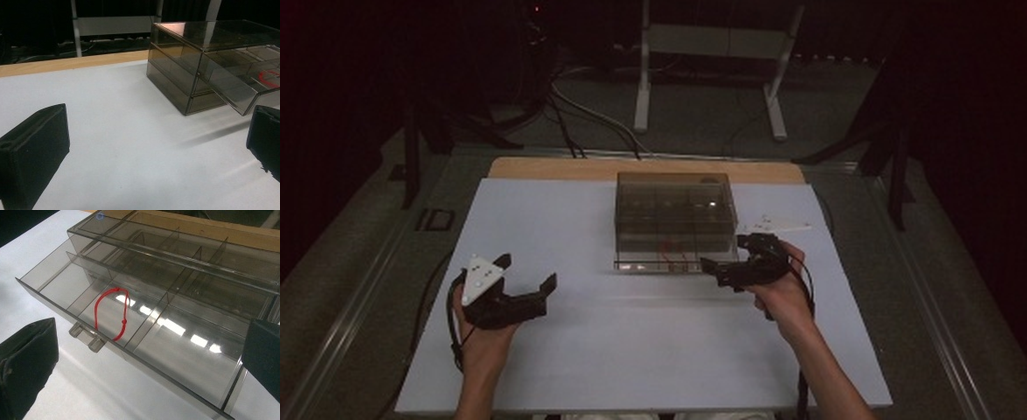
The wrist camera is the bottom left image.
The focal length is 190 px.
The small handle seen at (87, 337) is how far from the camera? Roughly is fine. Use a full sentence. The camera sees the small handle seen at (87, 337) at a depth of 155 mm.
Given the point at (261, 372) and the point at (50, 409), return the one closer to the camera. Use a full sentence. In this photo, of the point at (261, 372) and the point at (50, 409), the one closer to the camera is the point at (261, 372).
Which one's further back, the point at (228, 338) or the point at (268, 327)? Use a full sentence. Of the point at (228, 338) and the point at (268, 327), the more distant from the viewpoint is the point at (228, 338).
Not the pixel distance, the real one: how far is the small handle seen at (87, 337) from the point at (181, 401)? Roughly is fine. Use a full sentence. The segment joining the small handle seen at (87, 337) and the point at (181, 401) has a length of 114 mm.
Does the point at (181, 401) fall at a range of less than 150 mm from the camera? no
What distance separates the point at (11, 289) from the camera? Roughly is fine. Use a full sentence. The depth at the point at (11, 289) is 341 mm.
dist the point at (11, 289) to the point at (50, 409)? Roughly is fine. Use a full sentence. The point at (11, 289) and the point at (50, 409) are 249 mm apart.
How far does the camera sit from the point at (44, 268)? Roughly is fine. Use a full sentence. The camera sees the point at (44, 268) at a depth of 211 mm.
